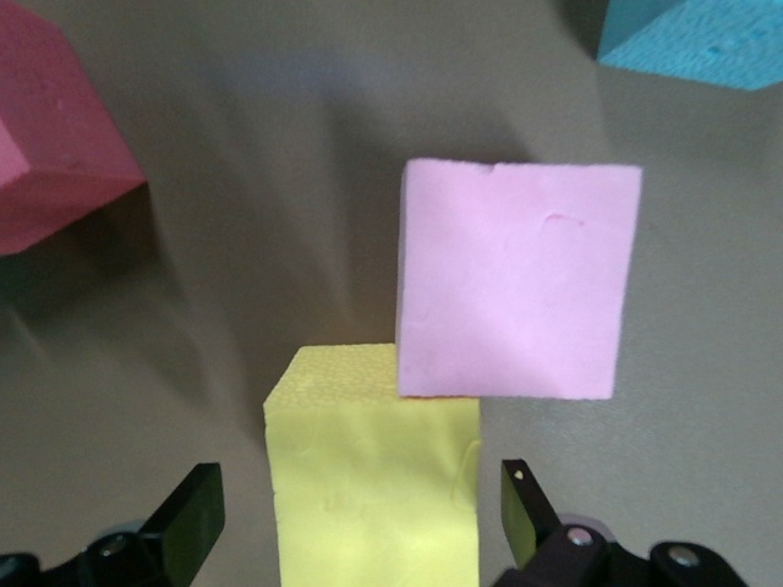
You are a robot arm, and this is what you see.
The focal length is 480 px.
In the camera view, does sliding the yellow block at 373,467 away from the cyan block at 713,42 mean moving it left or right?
Left.
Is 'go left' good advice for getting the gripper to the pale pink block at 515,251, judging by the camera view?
No.
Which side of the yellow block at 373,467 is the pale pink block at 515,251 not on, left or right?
Left.
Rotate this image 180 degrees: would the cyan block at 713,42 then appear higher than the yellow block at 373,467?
No.
